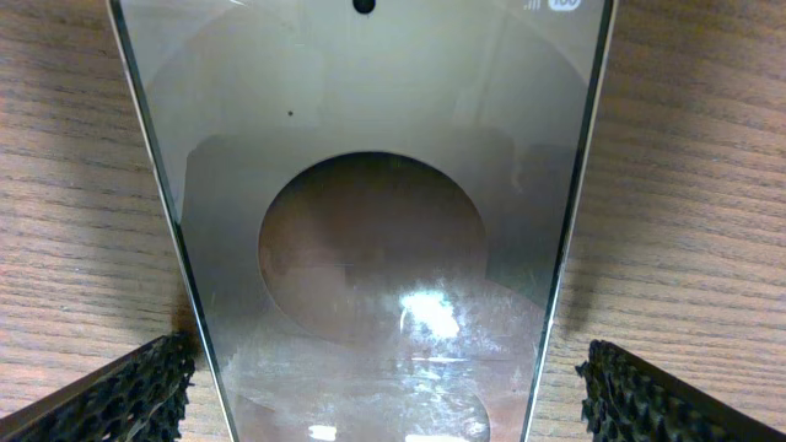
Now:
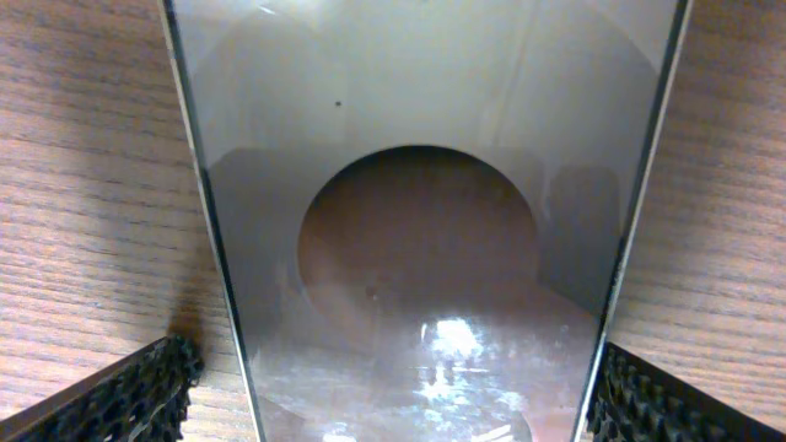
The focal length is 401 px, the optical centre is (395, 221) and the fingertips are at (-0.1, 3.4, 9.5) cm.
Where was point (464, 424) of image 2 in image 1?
[426, 409]
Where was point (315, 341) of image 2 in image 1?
[280, 338]
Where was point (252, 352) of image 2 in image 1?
[219, 350]
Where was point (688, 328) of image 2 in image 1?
[631, 314]
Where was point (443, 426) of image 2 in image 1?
[406, 412]
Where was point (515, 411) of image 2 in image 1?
[472, 396]
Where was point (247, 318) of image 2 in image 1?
[213, 319]
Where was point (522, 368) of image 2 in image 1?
[476, 356]
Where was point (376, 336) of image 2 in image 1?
[339, 331]
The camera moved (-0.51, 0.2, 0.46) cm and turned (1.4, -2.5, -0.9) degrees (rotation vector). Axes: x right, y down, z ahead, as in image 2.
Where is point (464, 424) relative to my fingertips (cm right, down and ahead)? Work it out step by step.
In image 1: (426, 409)
Lens distortion: small
Without the rotation = (426, 409) rotated by (-1.4, 2.5, 0.9) degrees = (441, 423)
Shift in x = 441 - 464 = -23 px
Pixels from centre = 441 - 395 = 46 px
Depth = (focal length * move right - pixels from centre * move ahead) / shift = (401 * (-0.51) - 46 * 0.46) / (-23) = (-204.51 - 21.16) / (-23) = -225.67 / (-23) = 9.8 cm
Right of the camera = (x - centre x) * depth / focal length = (464 - 395) * 9.8 / 401 = 1.7 cm
Down from the camera = (y - centre y) * depth / focal length = (424 - 221) * 9.8 / 401 = 5.0 cm
Offset = (right, down, depth) - fingertips = (1.7, 5.0, 9.8) - (-0.1, 3.4, 9.5) = (1.8, 1.6, 0.3) cm
Would the fingertips close on that exact spot? maybe
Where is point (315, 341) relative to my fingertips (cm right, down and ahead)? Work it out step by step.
In image 1: (280, 338)
Lens distortion: small
Without the rotation = (280, 338) rotated by (-1.4, 2.5, 0.9) degrees = (296, 346)
Shift in x = 296 - 315 = -19 px
Pixels from centre = 296 - 395 = -99 px
Depth = (focal length * move right - pixels from centre * move ahead) / shift = (401 * (-0.51) - (-99) * 0.46) / (-19) = (-204.51 - (-45.54)) / (-19) = -158.97 / (-19) = 8.4 cm
Right of the camera = (x - centre x) * depth / focal length = (315 - 395) * 8.4 / 401 = -1.7 cm
Down from the camera = (y - centre y) * depth / focal length = (341 - 221) * 8.4 / 401 = 2.5 cm
Offset = (right, down, depth) - fingertips = (-1.7, 2.5, 8.4) - (-0.1, 3.4, 9.5) = (-1.6, -0.9, -1.1) cm
Would the fingertips close on that exact spot? maybe
